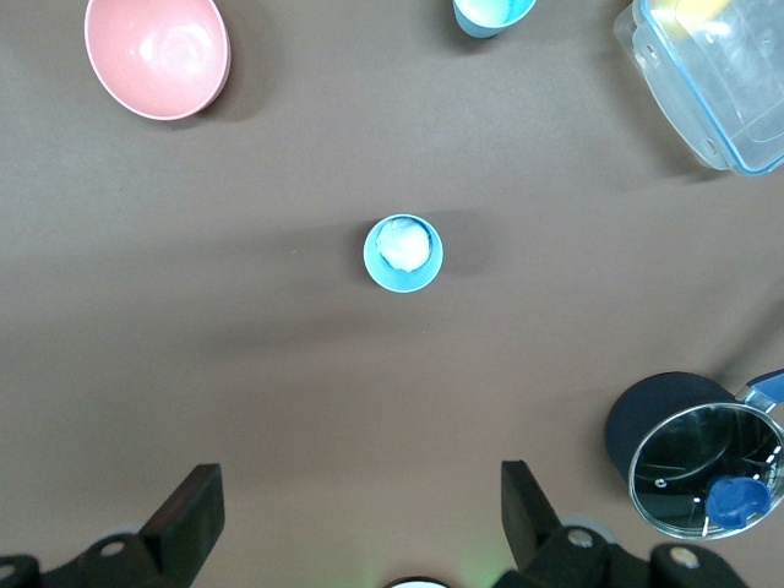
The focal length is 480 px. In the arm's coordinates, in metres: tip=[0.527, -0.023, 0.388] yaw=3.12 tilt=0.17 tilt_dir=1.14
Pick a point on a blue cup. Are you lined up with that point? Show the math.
Blue cup: at (398, 281)
Where the gripper would land: (404, 260)
Gap right in the image ≈ -0.007 m
Gap up in the image ≈ -0.022 m
Image right, in the arm's axes = (cos(yaw), sin(yaw)) = (cos(3.12), sin(3.12)) = (-1.000, 0.022)
Image up, in the arm's axes = (-sin(yaw), cos(yaw)) = (-0.022, -1.000)
Move = gap right × image right + gap up × image up = -0.007 × (-1.000, 0.022) + (-0.022) × (-0.022, -1.000) = (0.007, 0.022) m
New position = tip + move = (0.527, -0.023) + (0.007, 0.022) = (0.534, -0.001) m
Distance to move = √(0.007² + 0.022²) = 0.023 m
Lined up (within 0.02 m)? 0.023 ≥ 0.02, so no
